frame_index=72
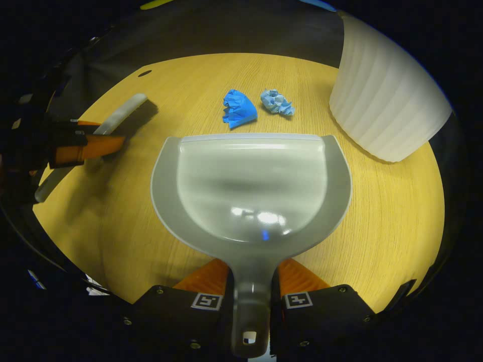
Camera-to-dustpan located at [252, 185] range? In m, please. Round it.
0.16 m
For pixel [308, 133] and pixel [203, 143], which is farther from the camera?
Pixel [308, 133]
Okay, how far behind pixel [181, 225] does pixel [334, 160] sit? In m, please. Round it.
0.02 m
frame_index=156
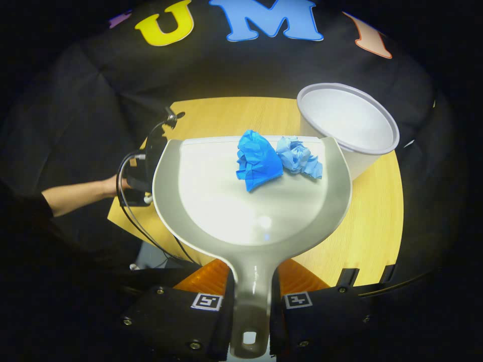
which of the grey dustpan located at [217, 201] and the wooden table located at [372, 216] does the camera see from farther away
The wooden table
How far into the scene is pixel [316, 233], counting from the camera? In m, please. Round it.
0.12 m
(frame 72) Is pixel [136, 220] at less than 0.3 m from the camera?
Yes
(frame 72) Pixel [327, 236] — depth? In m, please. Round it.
0.11 m
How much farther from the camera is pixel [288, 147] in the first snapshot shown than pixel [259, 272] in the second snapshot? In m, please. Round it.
0.07 m
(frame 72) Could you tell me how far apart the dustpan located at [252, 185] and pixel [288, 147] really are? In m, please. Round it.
0.06 m
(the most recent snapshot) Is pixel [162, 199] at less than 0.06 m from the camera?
No
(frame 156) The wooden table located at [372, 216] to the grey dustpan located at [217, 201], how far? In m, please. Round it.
0.35 m
